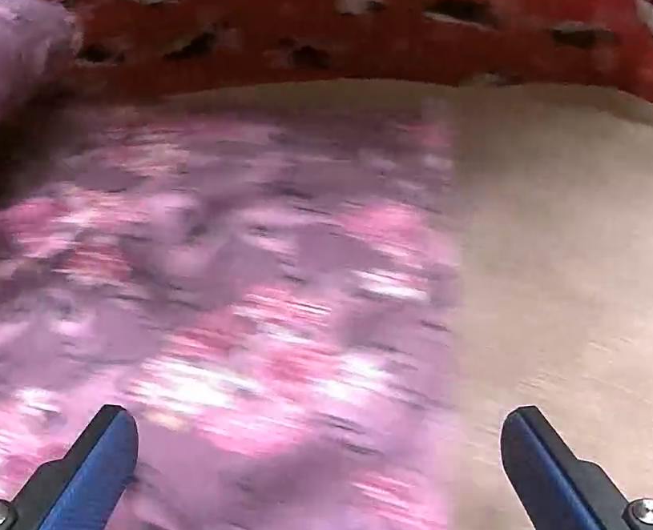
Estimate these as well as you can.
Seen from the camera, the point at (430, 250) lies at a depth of 17.7 centimetres.
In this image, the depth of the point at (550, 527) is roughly 8.0 centimetres.
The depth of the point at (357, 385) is 14.0 centimetres.
